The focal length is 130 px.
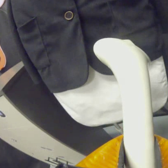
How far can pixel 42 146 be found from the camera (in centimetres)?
51.1

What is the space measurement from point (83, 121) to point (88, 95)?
12.3 centimetres

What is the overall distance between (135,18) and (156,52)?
101 mm

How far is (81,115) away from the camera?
39.1cm

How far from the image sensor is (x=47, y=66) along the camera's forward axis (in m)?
0.32

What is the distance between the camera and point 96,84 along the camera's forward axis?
318mm

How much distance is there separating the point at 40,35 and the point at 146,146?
32.2cm

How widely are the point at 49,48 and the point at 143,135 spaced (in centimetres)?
28.1

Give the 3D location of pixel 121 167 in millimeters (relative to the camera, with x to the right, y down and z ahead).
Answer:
(19, 73, 78)

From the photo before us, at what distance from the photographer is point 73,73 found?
0.31 meters

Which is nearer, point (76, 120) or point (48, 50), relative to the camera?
point (48, 50)

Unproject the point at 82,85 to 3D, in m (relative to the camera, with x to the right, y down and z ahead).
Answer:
(-0.004, 0.006, 0.326)

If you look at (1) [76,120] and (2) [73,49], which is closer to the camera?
(2) [73,49]

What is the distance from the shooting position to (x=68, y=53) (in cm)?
29.0

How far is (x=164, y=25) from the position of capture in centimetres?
24.5

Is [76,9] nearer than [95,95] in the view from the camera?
Yes

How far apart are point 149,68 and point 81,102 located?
0.20m

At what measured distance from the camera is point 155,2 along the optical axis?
0.21 meters

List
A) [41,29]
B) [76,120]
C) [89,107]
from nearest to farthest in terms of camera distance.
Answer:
[41,29] < [89,107] < [76,120]

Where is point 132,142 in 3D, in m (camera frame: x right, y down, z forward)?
(0.040, 0.064, 0.107)

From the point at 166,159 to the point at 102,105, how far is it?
0.28 metres

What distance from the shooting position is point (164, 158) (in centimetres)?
7.4

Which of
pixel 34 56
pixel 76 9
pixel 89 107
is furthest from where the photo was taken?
pixel 89 107
